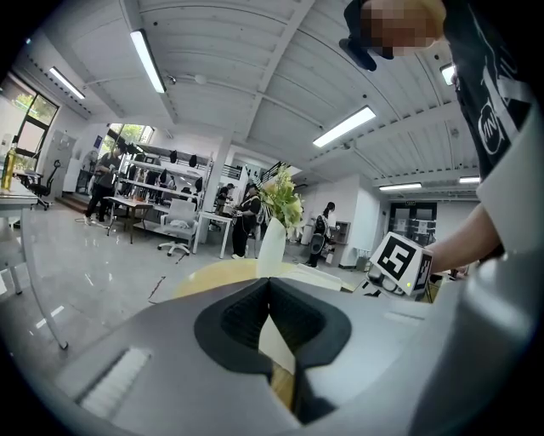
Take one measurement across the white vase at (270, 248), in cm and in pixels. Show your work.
Real size ≈ 7.0 cm
Edges: (261, 246), (283, 251)
Size in pixels = √((283 - 261)² + (251 - 246)²) = 23 px
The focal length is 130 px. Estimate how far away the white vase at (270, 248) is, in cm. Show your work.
Distance = focal length · real size / size in pixels = 130 · 7.0 / 23 = 39.6 cm
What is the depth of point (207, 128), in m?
2.826
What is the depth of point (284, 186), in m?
0.349
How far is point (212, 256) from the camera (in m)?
2.310
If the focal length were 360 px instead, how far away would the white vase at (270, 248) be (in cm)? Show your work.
Distance = focal length · real size / size in pixels = 360 · 7.0 / 23 = 109.6 cm
